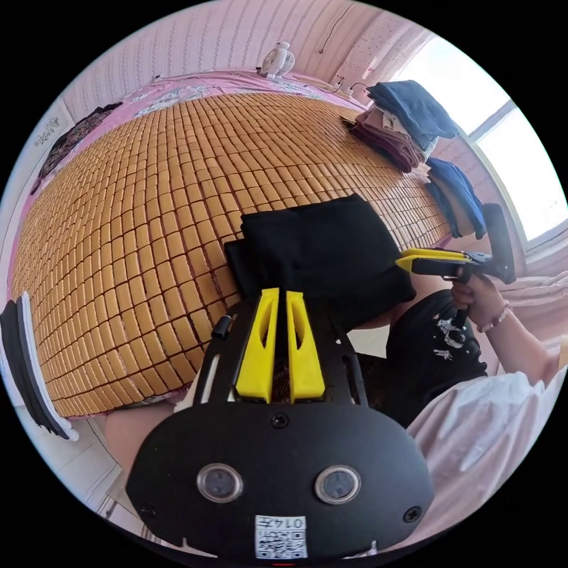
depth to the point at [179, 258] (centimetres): 19.3
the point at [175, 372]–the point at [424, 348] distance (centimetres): 37.0
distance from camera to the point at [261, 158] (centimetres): 26.9
